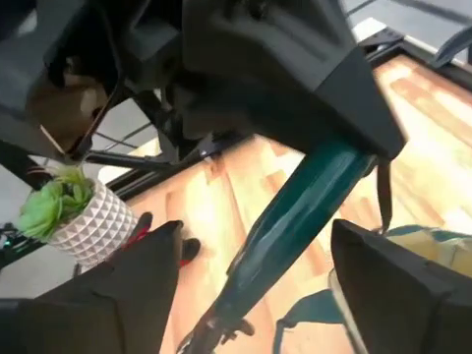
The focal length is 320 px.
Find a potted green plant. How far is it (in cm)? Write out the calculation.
Position in the image: (75, 216)
Edge pixels: (57, 248), (101, 183)
Size in the image = √((101 − 57)² + (248 − 183)²) = 78 px
Real size ≈ 12.4 cm
Distance from the camera = focal length × real size / size in the image = 320 × 12.4 / 78 = 50.9 cm
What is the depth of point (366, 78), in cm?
10.5
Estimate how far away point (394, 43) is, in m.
0.593
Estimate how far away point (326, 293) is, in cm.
23.2
